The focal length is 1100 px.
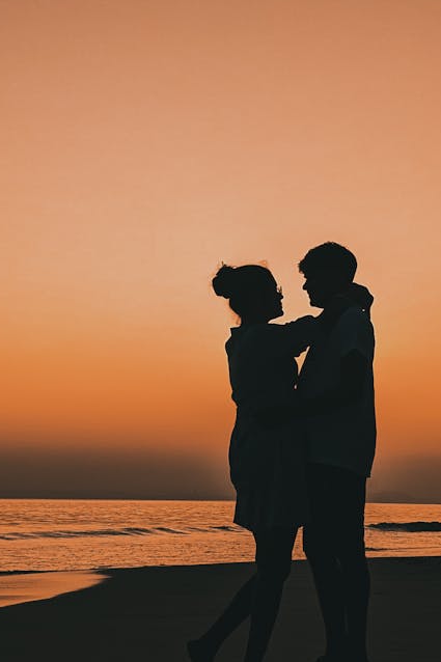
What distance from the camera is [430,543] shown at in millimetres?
26826

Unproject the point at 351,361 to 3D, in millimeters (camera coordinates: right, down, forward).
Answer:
(634, 150, 5333)

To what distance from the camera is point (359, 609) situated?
17.6 ft

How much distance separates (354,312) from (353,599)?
4.58 ft

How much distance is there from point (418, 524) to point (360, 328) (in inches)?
1752

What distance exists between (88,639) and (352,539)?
115 inches

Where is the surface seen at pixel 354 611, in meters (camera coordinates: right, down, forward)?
(0.65, 1.36, 5.39)

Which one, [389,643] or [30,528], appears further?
[30,528]

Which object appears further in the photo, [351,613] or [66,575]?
[66,575]

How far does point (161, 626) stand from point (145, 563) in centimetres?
1098

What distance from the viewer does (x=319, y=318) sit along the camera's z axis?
565cm

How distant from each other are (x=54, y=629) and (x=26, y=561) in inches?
485

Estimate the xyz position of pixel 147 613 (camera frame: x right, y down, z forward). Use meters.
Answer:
(-0.61, 2.38, 9.42)

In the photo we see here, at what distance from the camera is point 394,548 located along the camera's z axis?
24065mm

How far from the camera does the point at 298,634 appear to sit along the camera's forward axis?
7.92 meters

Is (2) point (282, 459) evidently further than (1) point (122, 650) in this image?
No

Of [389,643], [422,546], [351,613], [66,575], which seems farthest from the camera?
[422,546]

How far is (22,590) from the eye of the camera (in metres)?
13.0

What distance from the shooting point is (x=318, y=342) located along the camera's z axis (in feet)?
18.4

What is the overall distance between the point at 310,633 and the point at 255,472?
2.93 meters

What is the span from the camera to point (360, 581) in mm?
5386

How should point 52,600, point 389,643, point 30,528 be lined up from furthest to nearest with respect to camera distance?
point 30,528 > point 52,600 > point 389,643

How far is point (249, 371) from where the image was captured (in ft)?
18.1
